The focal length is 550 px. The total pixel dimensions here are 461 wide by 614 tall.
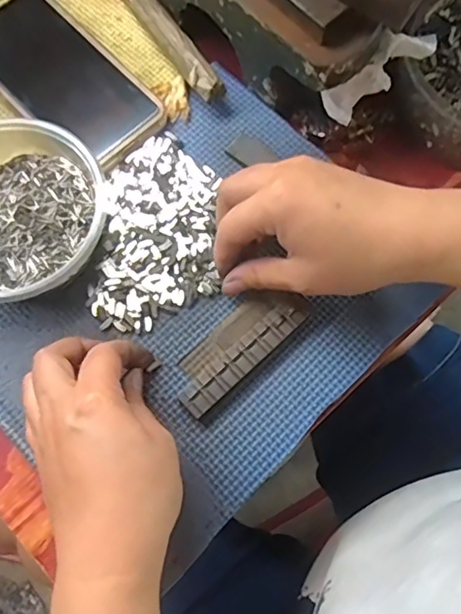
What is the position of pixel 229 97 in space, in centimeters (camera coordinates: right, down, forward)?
(-0.1, -14.8, 40.3)

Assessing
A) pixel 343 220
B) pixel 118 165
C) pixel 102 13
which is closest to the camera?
pixel 343 220

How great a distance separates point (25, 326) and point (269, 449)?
0.562 feet

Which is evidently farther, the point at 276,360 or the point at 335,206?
the point at 276,360

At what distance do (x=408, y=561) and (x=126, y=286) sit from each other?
23.6 cm

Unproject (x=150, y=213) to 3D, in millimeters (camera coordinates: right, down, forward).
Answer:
(-52, -59, 360)

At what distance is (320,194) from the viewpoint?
10.98 inches

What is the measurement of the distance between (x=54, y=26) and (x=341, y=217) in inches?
10.73

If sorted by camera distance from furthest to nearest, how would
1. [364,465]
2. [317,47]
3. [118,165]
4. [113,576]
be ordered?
1. [364,465]
2. [118,165]
3. [317,47]
4. [113,576]

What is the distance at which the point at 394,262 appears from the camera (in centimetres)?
27.8

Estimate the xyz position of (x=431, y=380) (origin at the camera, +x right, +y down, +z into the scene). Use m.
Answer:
(0.169, 0.063, 0.455)

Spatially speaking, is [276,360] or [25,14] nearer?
[276,360]

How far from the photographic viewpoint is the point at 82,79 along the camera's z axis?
0.39 meters

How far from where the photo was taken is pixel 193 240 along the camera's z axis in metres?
0.36

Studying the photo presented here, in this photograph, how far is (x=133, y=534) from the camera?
23.9cm

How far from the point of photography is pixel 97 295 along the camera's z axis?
1.138 ft

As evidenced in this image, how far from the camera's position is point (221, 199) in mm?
327

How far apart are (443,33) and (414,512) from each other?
1.074 ft

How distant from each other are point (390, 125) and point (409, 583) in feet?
0.98

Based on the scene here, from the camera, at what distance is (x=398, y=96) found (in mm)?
385

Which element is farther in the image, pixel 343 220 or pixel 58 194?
pixel 58 194

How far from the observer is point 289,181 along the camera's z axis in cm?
28.3

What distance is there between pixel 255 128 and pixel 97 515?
10.91 inches
